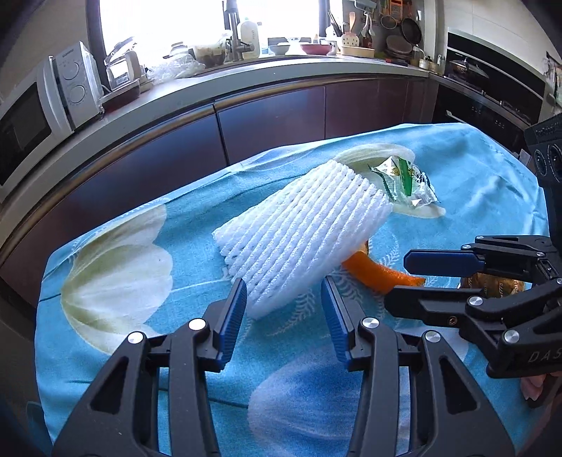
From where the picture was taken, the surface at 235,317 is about 4 inches away.
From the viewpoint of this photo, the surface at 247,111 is 17 inches away.
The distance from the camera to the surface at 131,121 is 11 inches.
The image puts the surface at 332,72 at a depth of 20 inches.
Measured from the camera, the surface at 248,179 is 8 inches away.
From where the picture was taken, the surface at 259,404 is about 4 inches away.
